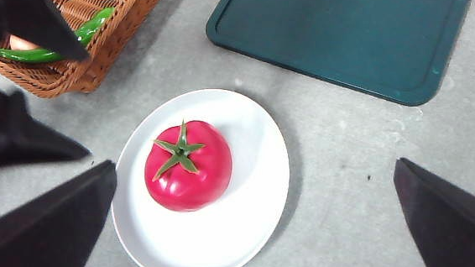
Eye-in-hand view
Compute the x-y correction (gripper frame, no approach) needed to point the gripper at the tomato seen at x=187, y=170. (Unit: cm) left: 5.8, down: 11.5
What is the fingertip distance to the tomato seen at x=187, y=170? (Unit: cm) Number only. 21.1
